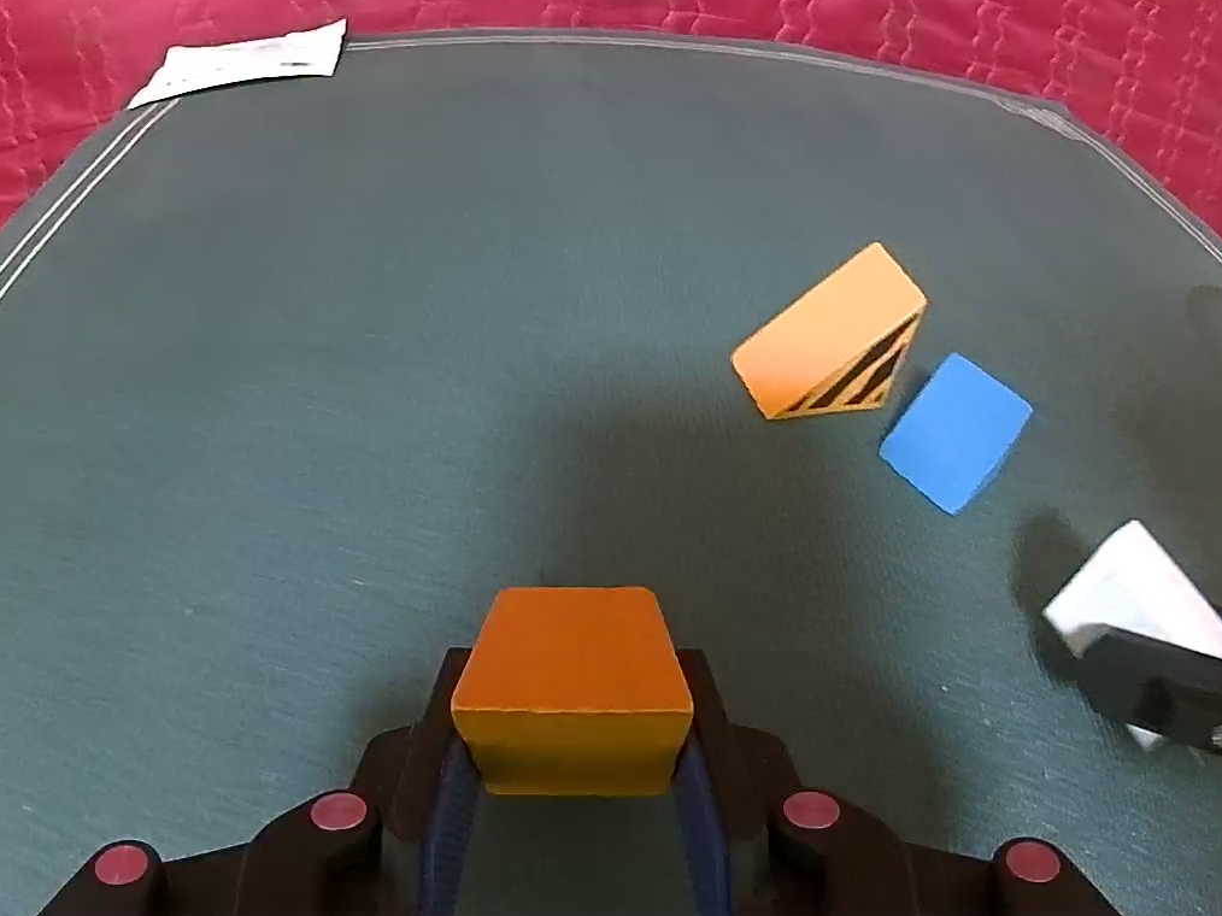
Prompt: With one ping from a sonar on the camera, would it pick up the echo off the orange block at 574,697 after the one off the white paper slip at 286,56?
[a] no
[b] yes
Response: a

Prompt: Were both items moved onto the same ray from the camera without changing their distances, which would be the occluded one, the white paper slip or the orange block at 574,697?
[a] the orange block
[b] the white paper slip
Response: b

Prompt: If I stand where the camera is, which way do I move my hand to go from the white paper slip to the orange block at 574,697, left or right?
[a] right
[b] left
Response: a

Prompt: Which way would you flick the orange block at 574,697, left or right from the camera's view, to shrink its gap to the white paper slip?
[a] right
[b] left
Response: b

